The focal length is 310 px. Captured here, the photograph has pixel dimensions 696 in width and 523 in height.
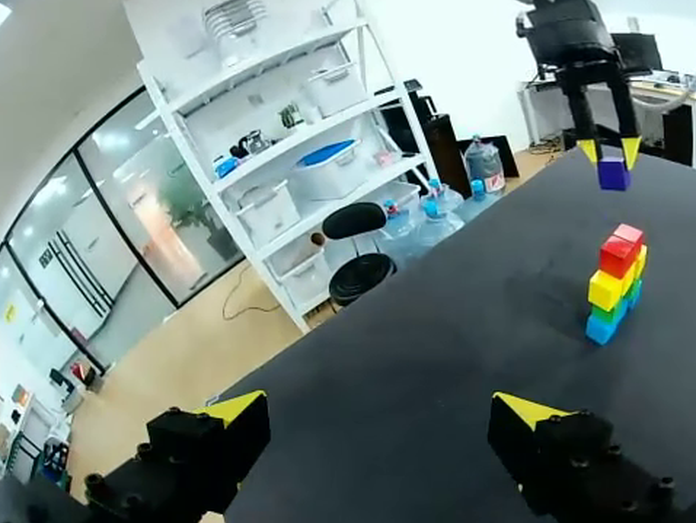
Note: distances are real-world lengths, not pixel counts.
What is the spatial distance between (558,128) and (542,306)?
3128 millimetres

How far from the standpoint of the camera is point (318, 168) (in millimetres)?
1489

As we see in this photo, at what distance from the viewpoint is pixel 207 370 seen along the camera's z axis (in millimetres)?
1869

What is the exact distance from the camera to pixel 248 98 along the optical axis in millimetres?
1585

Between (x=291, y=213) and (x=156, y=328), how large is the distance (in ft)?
8.287

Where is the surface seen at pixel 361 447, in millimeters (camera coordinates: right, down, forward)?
(12, 211, 303)

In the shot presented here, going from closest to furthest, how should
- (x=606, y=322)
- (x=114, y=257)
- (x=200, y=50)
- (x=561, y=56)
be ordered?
(x=561, y=56) < (x=606, y=322) < (x=200, y=50) < (x=114, y=257)

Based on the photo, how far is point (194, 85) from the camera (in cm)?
144.5

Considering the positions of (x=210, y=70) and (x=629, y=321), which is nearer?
(x=629, y=321)

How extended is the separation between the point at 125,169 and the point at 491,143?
3.259 meters

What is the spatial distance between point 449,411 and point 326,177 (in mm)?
1348

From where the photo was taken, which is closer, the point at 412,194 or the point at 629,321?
the point at 629,321

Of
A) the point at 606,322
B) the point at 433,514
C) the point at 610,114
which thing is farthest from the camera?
the point at 610,114

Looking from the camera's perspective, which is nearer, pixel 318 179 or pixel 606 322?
pixel 606 322

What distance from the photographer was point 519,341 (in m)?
0.325

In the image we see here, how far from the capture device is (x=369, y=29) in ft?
4.279

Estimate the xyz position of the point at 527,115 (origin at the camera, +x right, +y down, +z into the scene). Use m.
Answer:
(1.667, -1.443, 2.329)

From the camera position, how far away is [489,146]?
1892 mm

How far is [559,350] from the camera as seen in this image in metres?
0.284

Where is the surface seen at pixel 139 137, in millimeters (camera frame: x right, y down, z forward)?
(-2049, -1230, 2298)

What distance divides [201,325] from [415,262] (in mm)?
2428

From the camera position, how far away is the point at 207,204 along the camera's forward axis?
2850 millimetres

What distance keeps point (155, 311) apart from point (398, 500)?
3538mm
